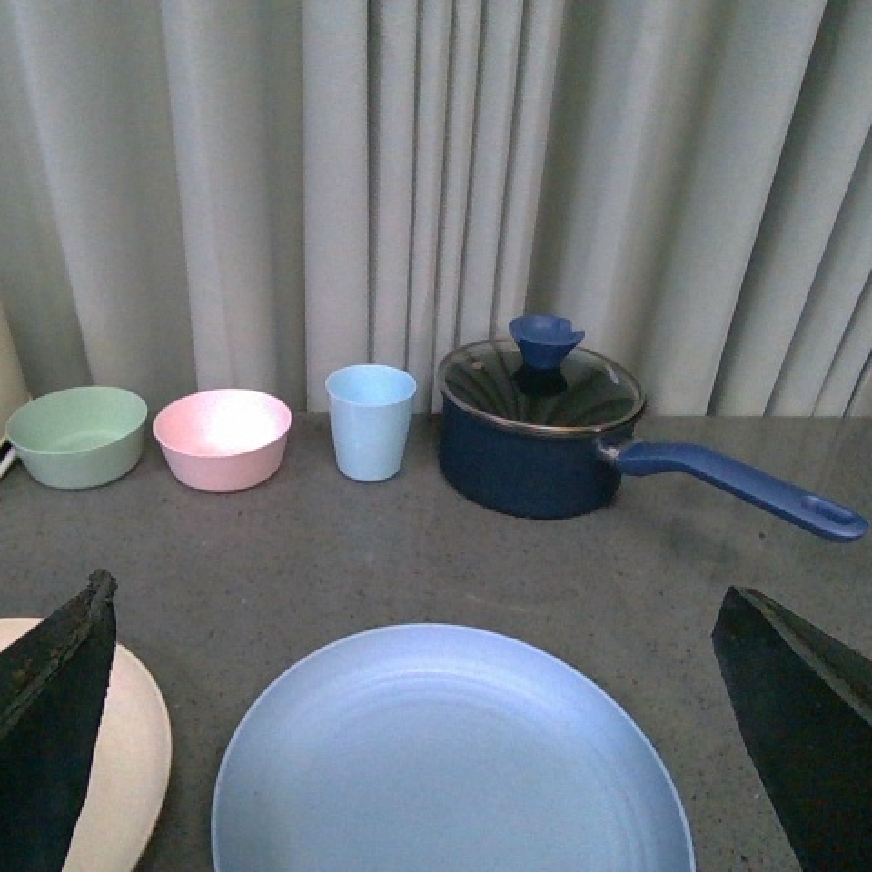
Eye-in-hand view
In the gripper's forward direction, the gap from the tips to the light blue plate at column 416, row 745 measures 181 millimetres.
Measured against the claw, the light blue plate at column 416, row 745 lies right.
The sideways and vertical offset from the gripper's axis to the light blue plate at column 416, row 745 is 27 millimetres right and 267 millimetres down.
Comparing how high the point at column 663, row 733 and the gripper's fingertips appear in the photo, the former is lower.
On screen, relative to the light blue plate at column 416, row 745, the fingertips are higher.
